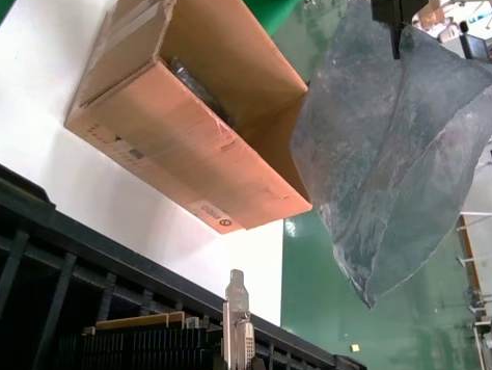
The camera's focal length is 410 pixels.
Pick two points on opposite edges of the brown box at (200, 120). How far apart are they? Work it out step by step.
Physical size ≈ 29.2 cm
Edges: (155, 188), (263, 30)
Apparent size = √((263 - 155)² + (188 - 30)²) = 191 px
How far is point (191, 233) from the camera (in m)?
0.624
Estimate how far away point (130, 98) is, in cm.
43.7
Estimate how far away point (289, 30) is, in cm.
329.4
